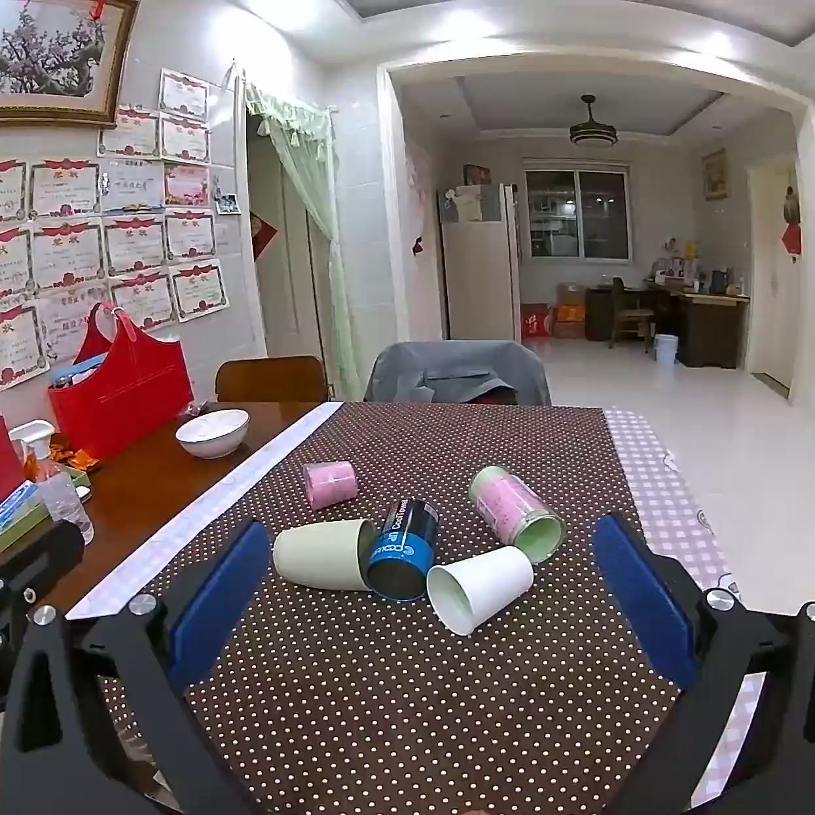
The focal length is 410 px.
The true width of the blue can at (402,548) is 65 millimetres.
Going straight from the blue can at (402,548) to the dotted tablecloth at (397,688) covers 140 millimetres.
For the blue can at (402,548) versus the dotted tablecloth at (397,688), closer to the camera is the dotted tablecloth.
